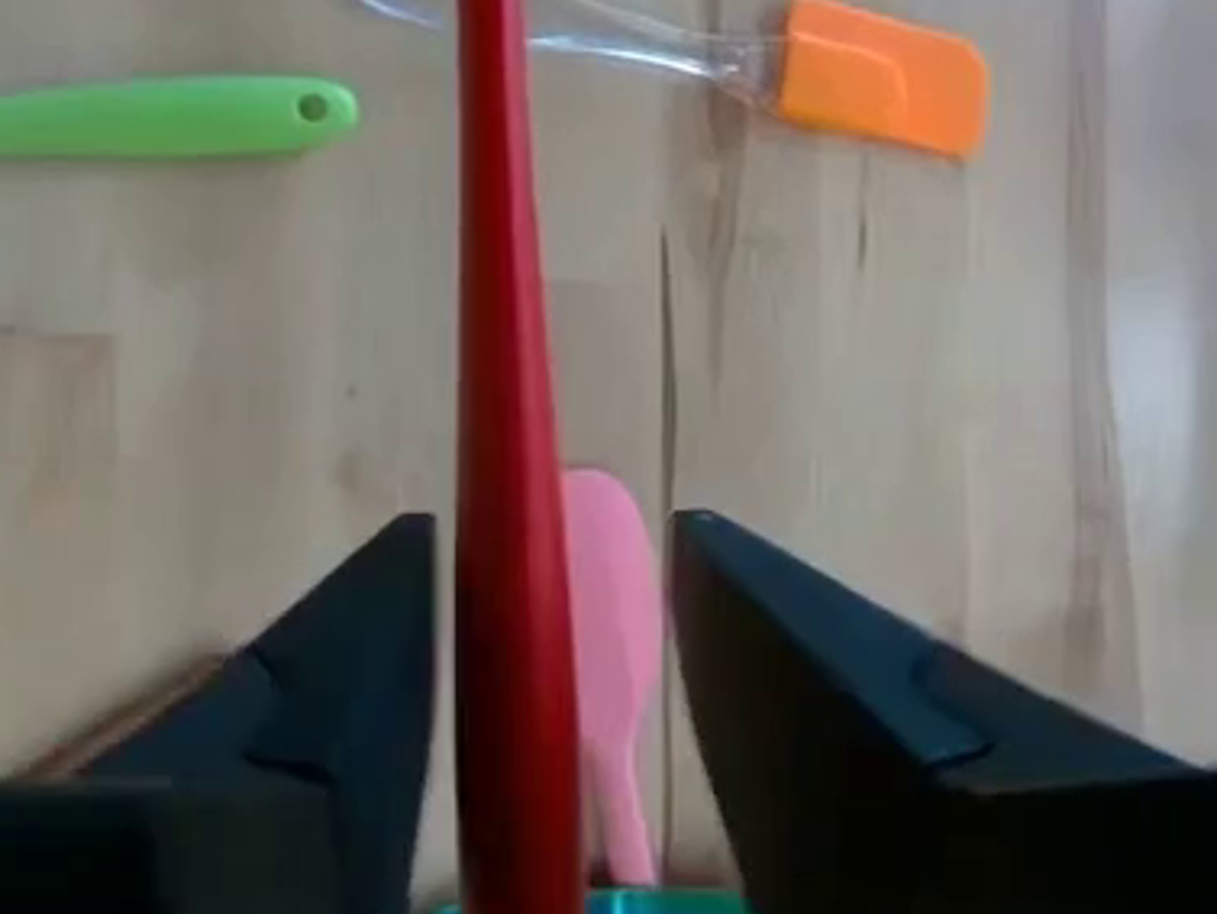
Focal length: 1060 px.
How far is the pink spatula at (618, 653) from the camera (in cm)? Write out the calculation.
Actual size ≈ 10.1 cm
Endpoints: (606, 473), (635, 882)
Size in pixels = √((635 - 606)² + (882 - 473)²) = 410 px
Distance = focal length × actual size / size in pixels = 1060 × 10.1 / 410 = 26.1 cm
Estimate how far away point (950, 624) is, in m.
0.282
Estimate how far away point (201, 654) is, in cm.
24.3
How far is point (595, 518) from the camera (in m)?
0.258
